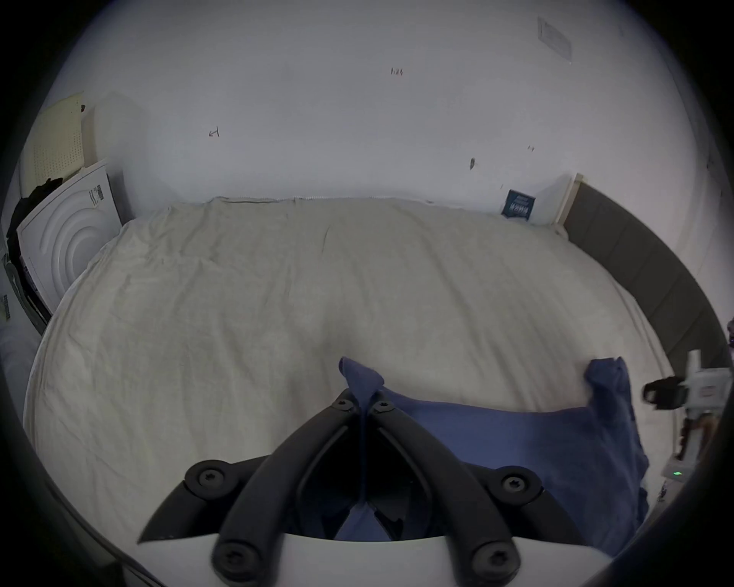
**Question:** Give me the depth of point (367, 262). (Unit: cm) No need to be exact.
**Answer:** Looks like 40 cm.

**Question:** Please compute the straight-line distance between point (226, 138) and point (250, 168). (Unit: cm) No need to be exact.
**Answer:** Estimated: 16 cm.

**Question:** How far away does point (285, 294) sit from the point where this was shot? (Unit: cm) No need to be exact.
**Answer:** About 32 cm.

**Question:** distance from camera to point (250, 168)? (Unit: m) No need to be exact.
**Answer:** Point (250, 168) sits about 0.65 m away.

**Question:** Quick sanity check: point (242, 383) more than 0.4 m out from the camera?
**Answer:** no

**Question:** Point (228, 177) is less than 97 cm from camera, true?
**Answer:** yes

